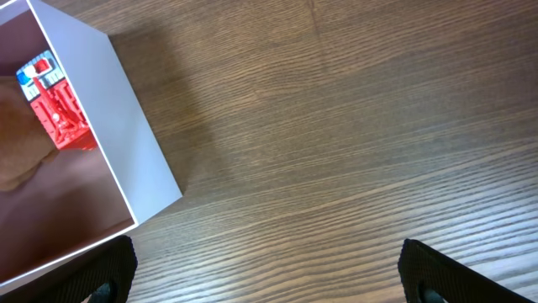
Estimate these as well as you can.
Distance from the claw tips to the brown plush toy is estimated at 11 in.
